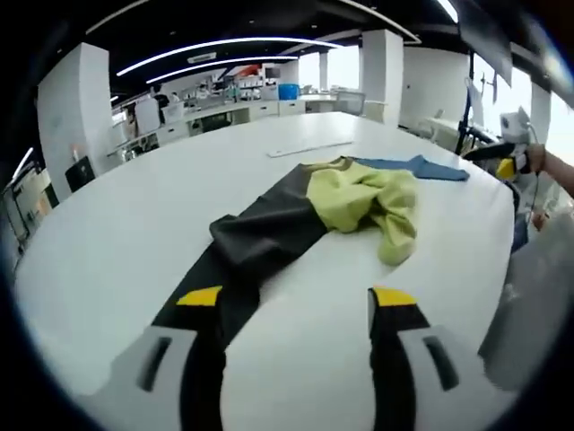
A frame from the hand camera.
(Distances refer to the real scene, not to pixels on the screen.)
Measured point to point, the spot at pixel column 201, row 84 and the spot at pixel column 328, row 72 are 432 cm apart.
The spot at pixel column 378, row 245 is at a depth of 24 cm.
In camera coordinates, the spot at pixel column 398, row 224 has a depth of 21 cm.
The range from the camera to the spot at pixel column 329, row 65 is 496 cm.
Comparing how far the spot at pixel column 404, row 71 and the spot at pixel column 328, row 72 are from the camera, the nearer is the spot at pixel column 404, row 71.
